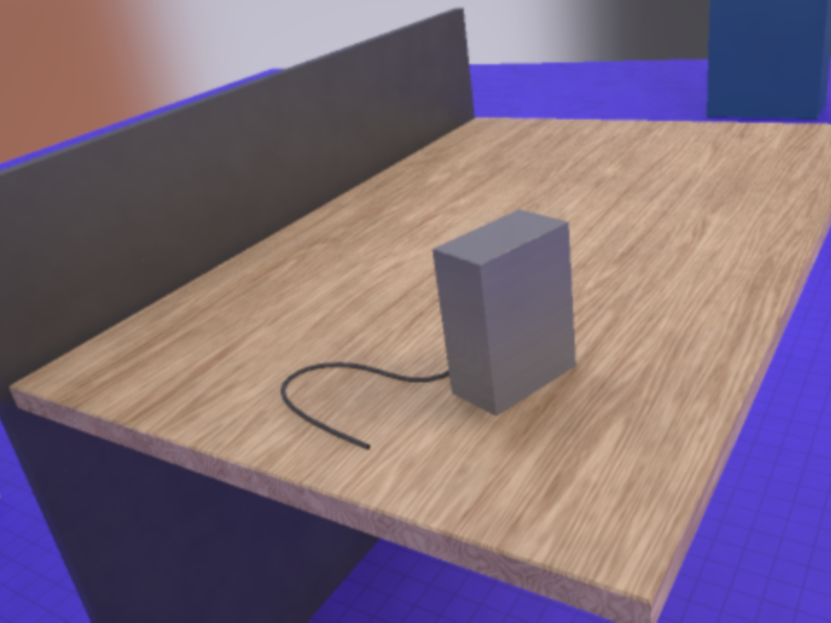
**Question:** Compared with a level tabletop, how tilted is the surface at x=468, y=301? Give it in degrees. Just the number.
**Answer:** 90

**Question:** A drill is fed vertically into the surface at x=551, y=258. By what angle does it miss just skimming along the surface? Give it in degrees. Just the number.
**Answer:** 0

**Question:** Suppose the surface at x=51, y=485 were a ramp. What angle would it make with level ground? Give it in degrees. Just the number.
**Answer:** 90

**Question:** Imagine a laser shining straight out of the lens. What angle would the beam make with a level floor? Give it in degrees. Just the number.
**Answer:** 27

